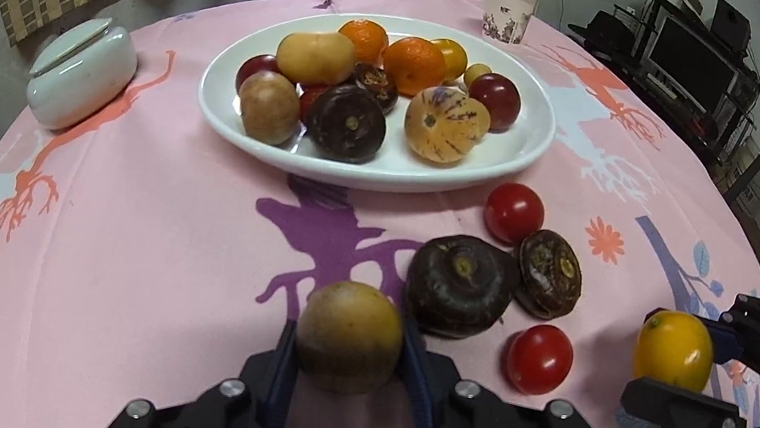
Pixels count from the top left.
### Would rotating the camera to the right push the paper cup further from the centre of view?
No

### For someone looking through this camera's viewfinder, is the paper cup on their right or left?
Right

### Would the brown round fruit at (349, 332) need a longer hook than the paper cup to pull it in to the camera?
No

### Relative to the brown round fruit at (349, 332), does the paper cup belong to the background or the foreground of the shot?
The background

